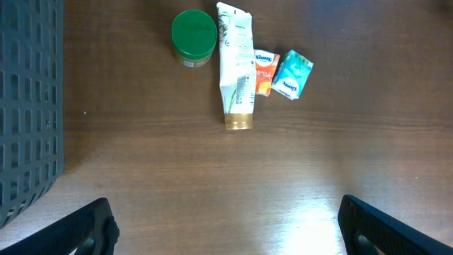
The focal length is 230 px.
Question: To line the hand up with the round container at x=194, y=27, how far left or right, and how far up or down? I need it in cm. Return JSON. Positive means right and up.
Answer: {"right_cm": -4.7, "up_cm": 5.7}

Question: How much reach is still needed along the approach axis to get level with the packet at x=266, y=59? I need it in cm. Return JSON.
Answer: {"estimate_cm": 34.8}

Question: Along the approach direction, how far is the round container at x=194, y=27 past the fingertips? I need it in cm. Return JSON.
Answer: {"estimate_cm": 28.6}

